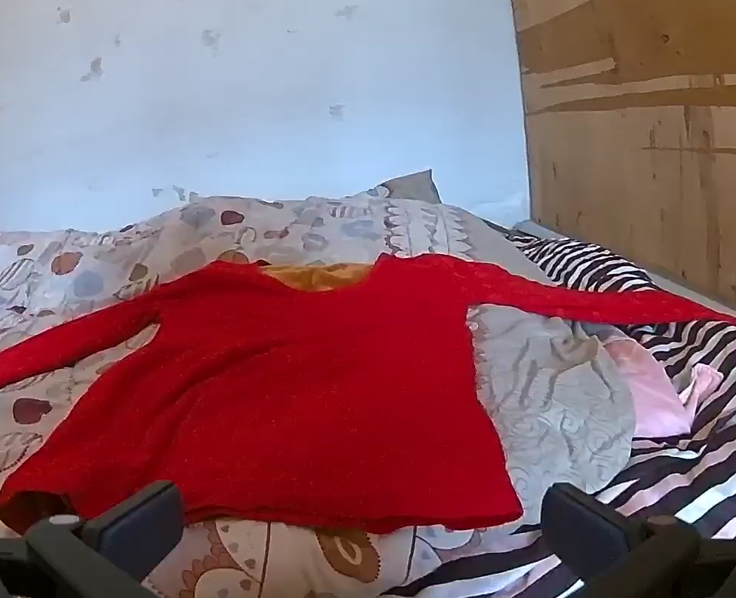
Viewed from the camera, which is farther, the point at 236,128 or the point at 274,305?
the point at 236,128

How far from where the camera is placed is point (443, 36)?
1626 millimetres

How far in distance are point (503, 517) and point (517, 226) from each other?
5.121 ft

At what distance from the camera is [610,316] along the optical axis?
597 mm

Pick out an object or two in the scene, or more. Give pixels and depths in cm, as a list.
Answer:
- wooden panel [695,93]: 81.5 cm
- pink cloth [661,394]: 41.8 cm

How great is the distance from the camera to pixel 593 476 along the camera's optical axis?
1.098 ft

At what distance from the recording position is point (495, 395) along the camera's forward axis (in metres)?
0.383

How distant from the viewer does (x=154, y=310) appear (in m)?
0.684

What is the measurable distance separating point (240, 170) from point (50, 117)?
2.301ft

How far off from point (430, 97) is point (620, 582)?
175.2 centimetres

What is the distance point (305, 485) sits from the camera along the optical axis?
29.9cm

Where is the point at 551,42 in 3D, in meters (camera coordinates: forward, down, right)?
(1.377, -0.718, 0.502)

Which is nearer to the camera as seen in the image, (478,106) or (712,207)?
(712,207)

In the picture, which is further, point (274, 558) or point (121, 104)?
point (121, 104)

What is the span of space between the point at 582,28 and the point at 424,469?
1271 mm

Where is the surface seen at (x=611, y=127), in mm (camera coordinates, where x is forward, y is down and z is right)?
(1152, -400, 550)

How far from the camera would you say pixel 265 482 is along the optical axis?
0.305 m

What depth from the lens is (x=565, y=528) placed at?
108 millimetres
